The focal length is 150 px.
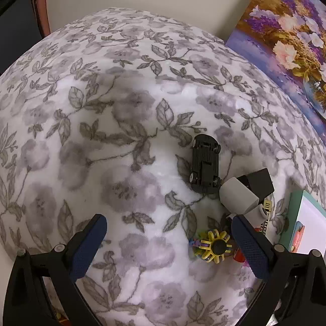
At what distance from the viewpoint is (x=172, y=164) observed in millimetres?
190

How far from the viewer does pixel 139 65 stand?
9.21 inches

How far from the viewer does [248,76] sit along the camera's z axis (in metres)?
0.28

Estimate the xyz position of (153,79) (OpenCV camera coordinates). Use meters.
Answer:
(-0.015, -0.128, 0.212)

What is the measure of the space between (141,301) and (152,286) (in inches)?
1.13

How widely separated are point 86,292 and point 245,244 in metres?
0.19

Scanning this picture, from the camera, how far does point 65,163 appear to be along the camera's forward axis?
0.17 m

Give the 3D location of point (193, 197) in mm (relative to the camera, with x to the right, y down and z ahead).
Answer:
(37, 42, 182)

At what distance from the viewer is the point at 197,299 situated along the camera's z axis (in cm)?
14.1

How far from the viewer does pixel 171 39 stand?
0.28m

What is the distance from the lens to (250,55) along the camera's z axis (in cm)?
29.2

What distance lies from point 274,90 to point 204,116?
0.26 meters

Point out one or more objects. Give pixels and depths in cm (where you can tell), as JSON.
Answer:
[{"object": "black toy car", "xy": [205, 164], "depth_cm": 17.0}, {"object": "black box", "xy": [260, 180], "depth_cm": 17.3}, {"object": "grey roll", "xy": [239, 198], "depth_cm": 14.4}, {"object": "yellow spiky toy", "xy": [215, 247], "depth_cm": 12.9}, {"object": "dark cabinet", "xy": [0, 33]}]

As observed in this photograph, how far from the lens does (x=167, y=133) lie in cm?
20.1

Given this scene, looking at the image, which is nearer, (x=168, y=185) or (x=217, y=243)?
(x=217, y=243)

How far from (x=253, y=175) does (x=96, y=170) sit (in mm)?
196

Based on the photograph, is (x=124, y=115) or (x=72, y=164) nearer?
(x=72, y=164)

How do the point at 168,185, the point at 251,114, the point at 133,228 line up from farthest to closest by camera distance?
the point at 251,114 → the point at 168,185 → the point at 133,228
